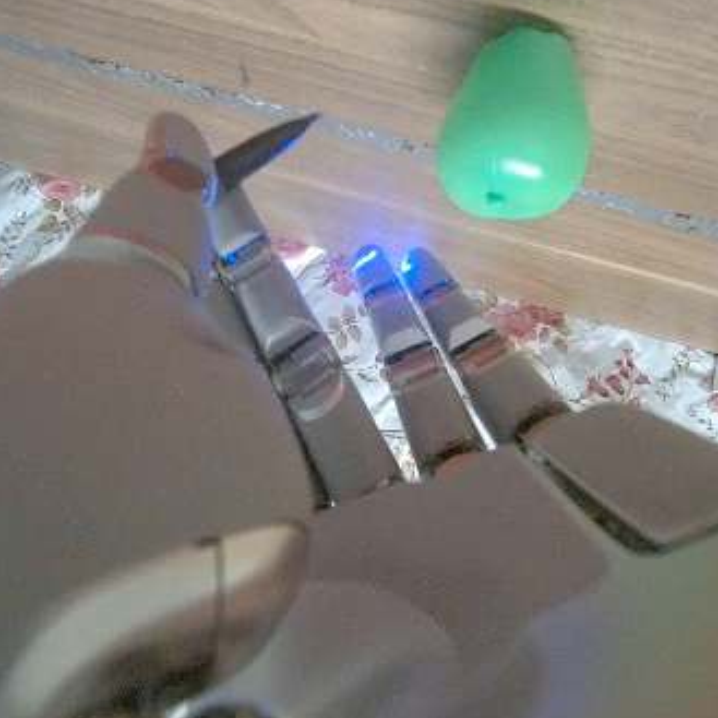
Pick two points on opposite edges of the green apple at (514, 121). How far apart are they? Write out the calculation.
Actual span: about 6.2 cm
Opposite edges: (444, 121), (588, 121)
Span in pixels = 588 - 444 = 144 px
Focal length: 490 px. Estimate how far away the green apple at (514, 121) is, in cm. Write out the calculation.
Distance = focal length * actual span / span in pixels = 490 * 6.2 / 144 = 21.1 cm
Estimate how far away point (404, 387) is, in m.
0.131
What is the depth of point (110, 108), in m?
0.393
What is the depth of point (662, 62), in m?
0.223
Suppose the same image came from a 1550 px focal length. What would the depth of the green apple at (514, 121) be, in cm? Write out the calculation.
Distance = focal length * actual span / span in pixels = 1550 * 6.2 / 144 = 66.7 cm
